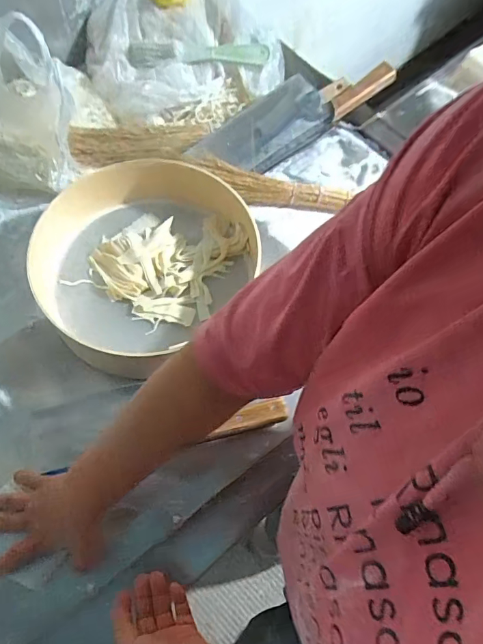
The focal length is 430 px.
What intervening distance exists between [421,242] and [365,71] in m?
1.65

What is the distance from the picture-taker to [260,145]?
0.74 meters

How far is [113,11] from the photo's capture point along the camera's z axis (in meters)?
0.79

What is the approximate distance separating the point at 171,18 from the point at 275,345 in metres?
0.69

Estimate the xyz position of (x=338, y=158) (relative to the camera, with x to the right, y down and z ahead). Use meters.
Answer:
(0.149, -0.245, 0.765)

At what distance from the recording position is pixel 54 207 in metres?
0.63

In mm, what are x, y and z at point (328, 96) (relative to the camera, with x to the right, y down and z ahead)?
(130, -335, 766)

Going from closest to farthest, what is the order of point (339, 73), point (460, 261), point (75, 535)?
point (460, 261)
point (75, 535)
point (339, 73)

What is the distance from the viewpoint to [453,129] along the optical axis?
227 mm

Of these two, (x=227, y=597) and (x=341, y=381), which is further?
(x=227, y=597)

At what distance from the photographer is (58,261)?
2.147 ft

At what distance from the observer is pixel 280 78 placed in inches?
31.11

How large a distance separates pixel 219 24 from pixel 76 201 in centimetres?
40.7

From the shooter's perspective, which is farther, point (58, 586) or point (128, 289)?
point (128, 289)

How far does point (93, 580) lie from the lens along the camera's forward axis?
445 mm

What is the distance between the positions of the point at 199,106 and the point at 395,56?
47.35 inches

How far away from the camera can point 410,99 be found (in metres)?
1.36

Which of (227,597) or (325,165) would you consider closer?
(325,165)

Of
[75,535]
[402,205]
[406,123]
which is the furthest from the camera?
[406,123]

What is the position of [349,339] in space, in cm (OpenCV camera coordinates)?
(6.2, 1.3, 25.9)

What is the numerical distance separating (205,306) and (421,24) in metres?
1.54

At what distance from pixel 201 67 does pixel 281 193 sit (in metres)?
0.26

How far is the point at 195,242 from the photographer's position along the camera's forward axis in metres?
0.65
